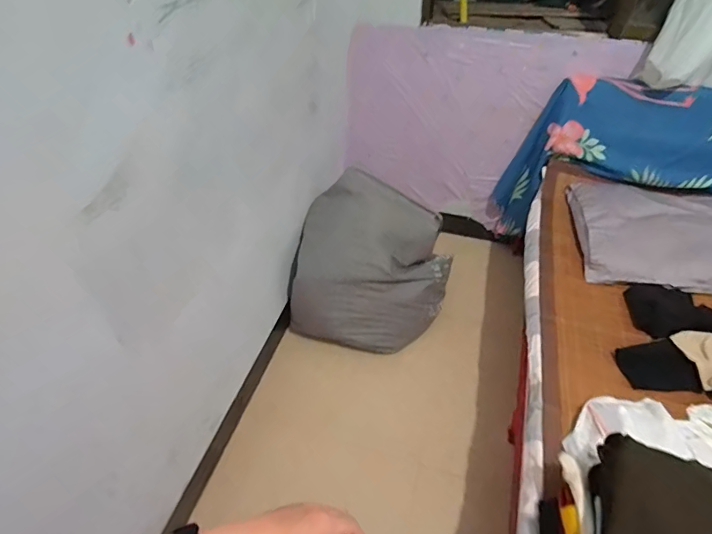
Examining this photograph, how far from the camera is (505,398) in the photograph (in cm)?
156.4

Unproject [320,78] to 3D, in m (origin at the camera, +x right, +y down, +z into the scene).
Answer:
(-0.132, -0.716, 1.632)

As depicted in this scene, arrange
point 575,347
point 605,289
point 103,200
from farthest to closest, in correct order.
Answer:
1. point 605,289
2. point 575,347
3. point 103,200

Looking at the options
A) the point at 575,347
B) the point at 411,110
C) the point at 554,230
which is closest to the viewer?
the point at 575,347

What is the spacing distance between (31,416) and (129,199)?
43.2 centimetres

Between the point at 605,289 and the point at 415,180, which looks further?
the point at 415,180

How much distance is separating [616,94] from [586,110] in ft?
0.326

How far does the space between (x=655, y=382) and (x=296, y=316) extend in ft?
3.678

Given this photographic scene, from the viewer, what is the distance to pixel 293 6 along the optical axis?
1292 mm

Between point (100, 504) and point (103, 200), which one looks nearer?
point (103, 200)

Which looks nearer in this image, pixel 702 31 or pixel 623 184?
pixel 702 31

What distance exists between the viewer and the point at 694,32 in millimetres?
1195

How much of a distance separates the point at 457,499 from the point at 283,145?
3.755 ft

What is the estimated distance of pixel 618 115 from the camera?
4.775 ft

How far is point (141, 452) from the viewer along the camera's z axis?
102.8 centimetres

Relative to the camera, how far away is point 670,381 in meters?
1.050

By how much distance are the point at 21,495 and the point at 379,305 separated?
105.4 centimetres

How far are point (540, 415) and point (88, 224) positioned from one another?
1000 mm

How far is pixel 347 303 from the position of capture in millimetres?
1543

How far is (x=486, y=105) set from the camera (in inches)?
67.10

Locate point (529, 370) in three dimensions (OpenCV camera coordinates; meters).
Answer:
(0.449, 0.267, 1.089)

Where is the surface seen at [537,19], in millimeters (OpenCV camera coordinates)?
(718, -977, 1665)

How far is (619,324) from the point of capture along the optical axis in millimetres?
1205
